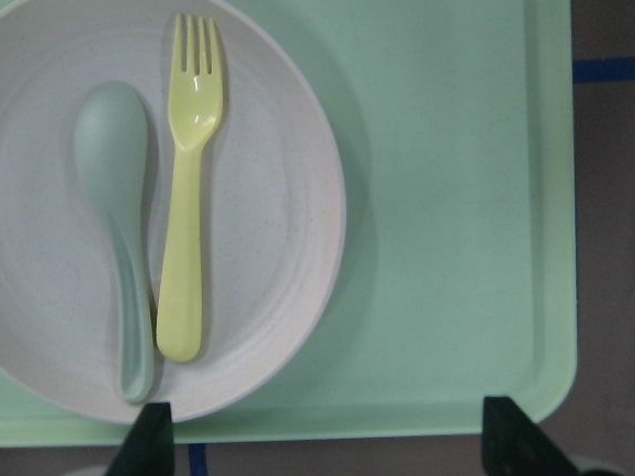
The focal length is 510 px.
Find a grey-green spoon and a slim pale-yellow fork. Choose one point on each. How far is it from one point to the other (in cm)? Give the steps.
Grey-green spoon: at (112, 121), depth ≈ 22.9 cm
Slim pale-yellow fork: at (194, 104), depth ≈ 22.9 cm
Offset across the image ≈ 3.8 cm
Depth offset = 22.9 - 22.9 = 0.0 cm
Straight-line distance = √(offset across the image² + depth offset²) = √(3.8² + 0.0²) = 3.8 cm
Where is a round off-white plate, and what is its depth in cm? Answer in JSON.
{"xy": [24, 270], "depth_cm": 25.4}
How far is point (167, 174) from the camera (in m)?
0.241
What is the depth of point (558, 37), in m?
0.221
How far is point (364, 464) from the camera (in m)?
0.260
